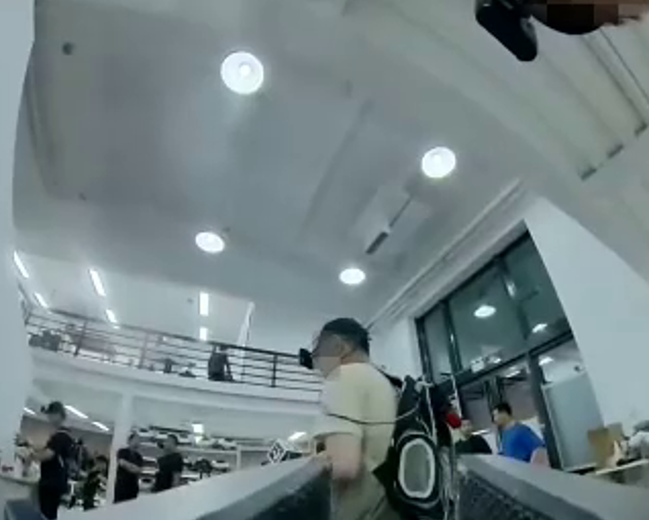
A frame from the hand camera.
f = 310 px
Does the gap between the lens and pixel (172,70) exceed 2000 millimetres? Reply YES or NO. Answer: YES
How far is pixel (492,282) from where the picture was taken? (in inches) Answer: 190.7 inches
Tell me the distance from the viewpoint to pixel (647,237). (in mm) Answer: 1884 millimetres
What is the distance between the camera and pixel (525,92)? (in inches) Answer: 50.4 inches
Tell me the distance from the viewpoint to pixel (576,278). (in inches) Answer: 119.1 inches
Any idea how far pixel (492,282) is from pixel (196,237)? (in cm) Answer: 526.9 centimetres
